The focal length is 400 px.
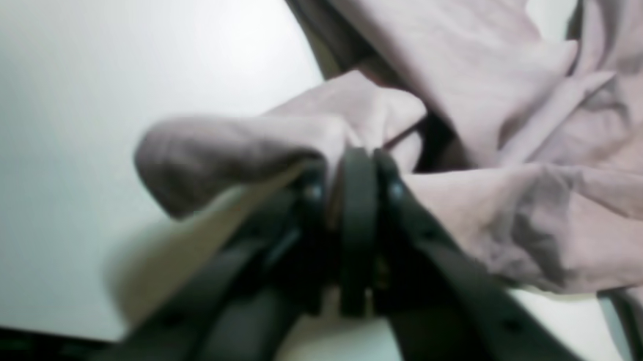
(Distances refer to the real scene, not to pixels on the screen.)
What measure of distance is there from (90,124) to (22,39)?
4.9 cm

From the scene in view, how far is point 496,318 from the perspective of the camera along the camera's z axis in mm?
61

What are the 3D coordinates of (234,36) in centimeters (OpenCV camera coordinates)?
(-4.7, -7.9, 22.6)

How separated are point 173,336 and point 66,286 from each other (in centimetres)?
16.2

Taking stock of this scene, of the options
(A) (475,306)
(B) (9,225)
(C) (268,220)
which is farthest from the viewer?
(B) (9,225)

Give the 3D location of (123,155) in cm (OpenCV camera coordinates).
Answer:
(-9.7, -1.2, 20.2)

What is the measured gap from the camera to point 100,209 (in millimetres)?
196

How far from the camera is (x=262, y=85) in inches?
8.95

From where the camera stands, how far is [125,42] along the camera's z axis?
0.687 ft

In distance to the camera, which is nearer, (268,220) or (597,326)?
(268,220)

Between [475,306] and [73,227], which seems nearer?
[475,306]

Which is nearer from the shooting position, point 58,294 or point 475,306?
point 475,306

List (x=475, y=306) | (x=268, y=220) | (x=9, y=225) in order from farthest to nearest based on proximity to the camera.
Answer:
(x=9, y=225)
(x=268, y=220)
(x=475, y=306)

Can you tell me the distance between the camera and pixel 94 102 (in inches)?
7.94

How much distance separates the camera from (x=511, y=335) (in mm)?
57

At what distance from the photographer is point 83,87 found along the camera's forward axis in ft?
0.66

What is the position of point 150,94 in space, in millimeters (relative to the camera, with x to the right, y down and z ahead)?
(-87, -43, 210)

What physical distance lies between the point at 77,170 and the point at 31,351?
0.08 m

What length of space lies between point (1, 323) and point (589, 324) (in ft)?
1.07

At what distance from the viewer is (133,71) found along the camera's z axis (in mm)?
209

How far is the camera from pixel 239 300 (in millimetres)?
73

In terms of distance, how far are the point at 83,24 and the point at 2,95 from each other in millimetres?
50

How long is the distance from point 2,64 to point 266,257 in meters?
0.19
